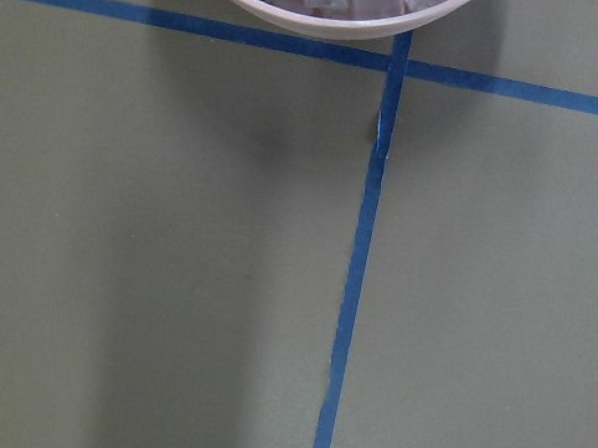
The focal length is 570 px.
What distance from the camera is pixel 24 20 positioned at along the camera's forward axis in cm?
34.7

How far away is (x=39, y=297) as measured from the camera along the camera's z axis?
34.7 centimetres

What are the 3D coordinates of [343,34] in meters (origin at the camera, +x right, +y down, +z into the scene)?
(0.020, -0.087, 0.264)

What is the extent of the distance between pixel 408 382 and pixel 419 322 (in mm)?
37

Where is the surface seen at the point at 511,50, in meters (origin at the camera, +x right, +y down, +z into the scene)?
(0.124, -0.101, 0.330)

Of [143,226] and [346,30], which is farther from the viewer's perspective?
[143,226]

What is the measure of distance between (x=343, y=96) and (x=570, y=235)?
0.513ft

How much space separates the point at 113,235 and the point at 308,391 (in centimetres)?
14.7

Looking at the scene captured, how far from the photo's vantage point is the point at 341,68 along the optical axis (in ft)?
1.102

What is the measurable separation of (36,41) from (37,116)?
4.3 cm

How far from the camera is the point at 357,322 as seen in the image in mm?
336

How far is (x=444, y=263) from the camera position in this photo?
33.3 centimetres

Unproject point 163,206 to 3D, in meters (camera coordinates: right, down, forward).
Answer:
(-0.079, -0.010, 0.343)

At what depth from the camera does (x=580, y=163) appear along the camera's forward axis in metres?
0.327

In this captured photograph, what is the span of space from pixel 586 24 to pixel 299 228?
206 mm

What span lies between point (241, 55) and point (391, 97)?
91mm

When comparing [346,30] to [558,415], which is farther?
[558,415]

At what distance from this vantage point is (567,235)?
328 mm

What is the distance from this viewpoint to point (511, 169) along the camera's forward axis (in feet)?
1.082

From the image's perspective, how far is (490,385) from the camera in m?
0.332
